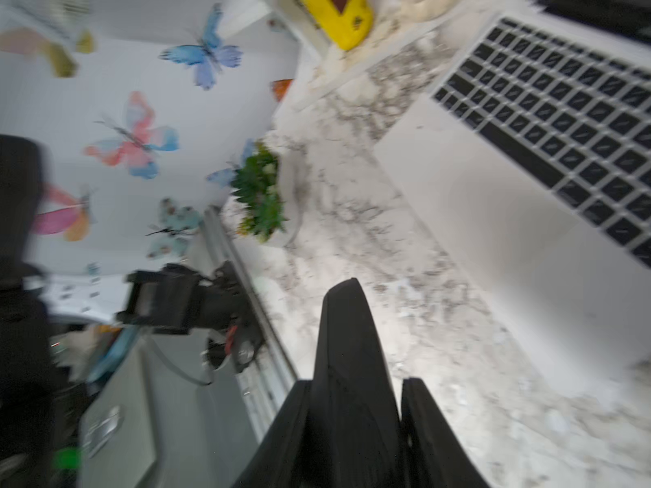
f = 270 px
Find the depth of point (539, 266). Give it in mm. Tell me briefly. Roughly 200 mm.
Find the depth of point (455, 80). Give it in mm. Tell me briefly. Roughly 297 mm.
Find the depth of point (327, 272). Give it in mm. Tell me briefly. Roughly 366 mm.
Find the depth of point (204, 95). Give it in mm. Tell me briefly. Roughly 588 mm.
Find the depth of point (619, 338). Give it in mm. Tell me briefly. Roughly 160 mm.
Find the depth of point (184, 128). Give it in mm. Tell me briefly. Roughly 599 mm.
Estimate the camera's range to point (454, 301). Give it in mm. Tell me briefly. 245 mm or so.
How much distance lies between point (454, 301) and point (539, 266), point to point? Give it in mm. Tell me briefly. About 74 mm, straight-line.
